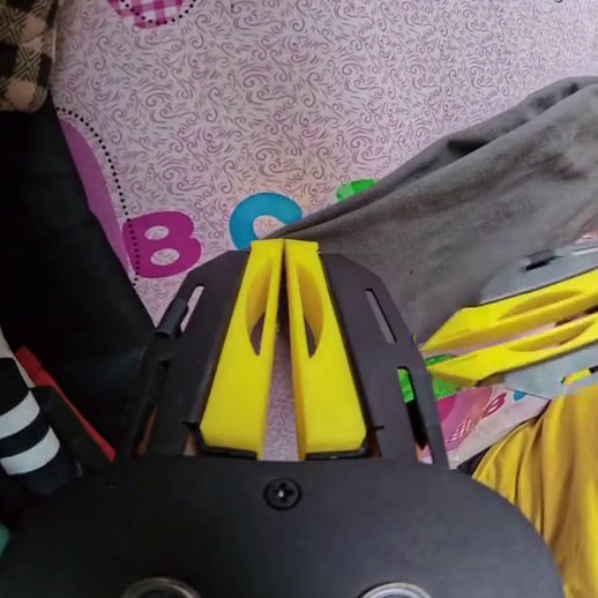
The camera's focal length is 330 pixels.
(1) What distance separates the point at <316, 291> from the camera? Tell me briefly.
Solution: Looks like 9.9 cm.
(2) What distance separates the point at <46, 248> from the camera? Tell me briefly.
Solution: Looks like 13.3 cm.
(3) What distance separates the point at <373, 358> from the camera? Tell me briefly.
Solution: Looks like 8.2 cm.
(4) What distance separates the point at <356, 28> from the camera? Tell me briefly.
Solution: Looks like 13.8 cm.
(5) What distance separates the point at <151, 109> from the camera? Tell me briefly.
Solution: Looks like 13.8 cm.
